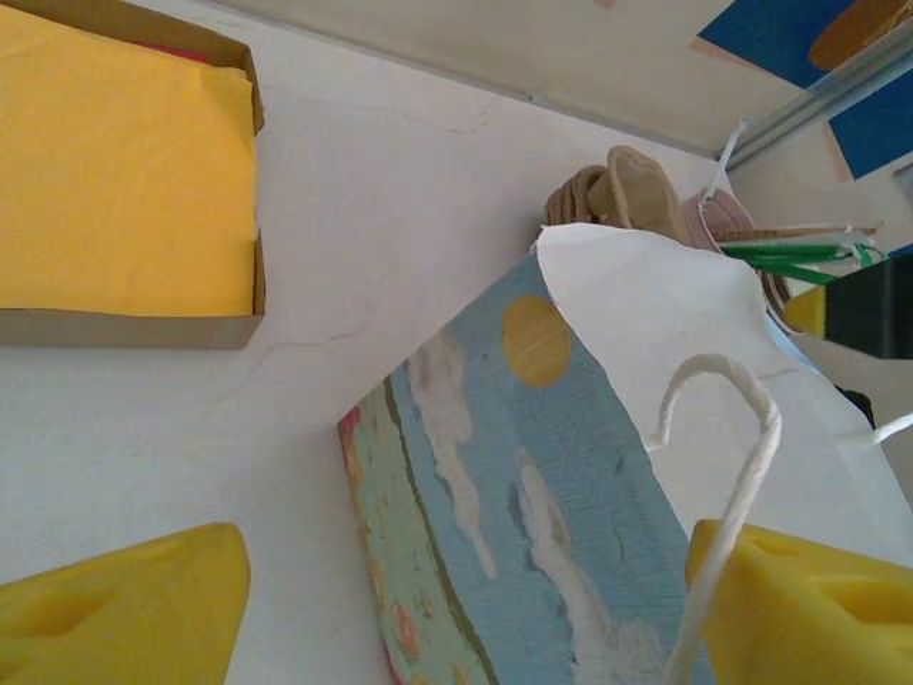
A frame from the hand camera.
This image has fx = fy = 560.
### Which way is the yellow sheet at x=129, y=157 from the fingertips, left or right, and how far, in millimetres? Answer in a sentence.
The TCP must translate sideways to align with the yellow sheet at x=129, y=157, by 210 mm left.

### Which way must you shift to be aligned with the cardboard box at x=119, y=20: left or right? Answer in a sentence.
The cardboard box at x=119, y=20 lies to the gripper's left.

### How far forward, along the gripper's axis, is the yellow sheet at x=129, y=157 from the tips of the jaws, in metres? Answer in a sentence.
Moving straight along its axis, the tool tip reaches the level of the yellow sheet at x=129, y=157 after 0.294 m.

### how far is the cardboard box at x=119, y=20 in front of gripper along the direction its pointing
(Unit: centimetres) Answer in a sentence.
Along the tool axis, the cardboard box at x=119, y=20 sits beyond the tool tip by 34.1 cm.

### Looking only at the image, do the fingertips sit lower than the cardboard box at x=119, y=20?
Yes.

